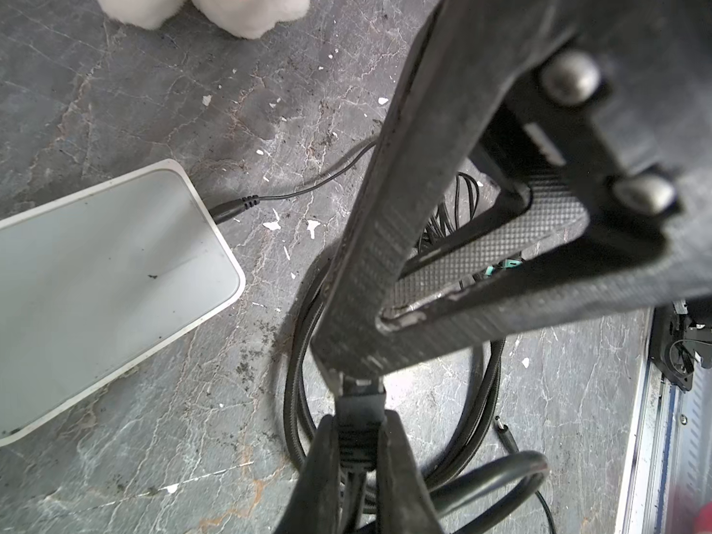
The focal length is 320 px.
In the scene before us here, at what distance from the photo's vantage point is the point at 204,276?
15.0 centimetres

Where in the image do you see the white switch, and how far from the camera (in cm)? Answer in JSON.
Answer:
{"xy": [47, 302], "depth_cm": 12.5}

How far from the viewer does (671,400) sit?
35.7 centimetres

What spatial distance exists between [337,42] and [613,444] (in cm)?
40.3

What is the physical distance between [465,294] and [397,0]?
0.948 ft

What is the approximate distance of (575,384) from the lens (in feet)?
0.957

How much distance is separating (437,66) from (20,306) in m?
0.161

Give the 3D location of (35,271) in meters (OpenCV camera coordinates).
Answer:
(-0.122, 0.001, 0.124)

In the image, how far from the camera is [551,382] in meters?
0.279

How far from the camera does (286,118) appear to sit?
202mm

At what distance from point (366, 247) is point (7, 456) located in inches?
6.76

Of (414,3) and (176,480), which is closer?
(176,480)

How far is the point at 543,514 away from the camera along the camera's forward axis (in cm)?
25.4

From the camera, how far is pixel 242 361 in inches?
6.82

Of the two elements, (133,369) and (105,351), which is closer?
(105,351)

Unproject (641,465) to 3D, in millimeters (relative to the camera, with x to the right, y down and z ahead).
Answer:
(276, 178, 319)

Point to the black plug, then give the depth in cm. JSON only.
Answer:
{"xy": [357, 428], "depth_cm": 8.6}

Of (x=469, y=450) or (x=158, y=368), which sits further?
(x=469, y=450)

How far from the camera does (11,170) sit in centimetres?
14.1
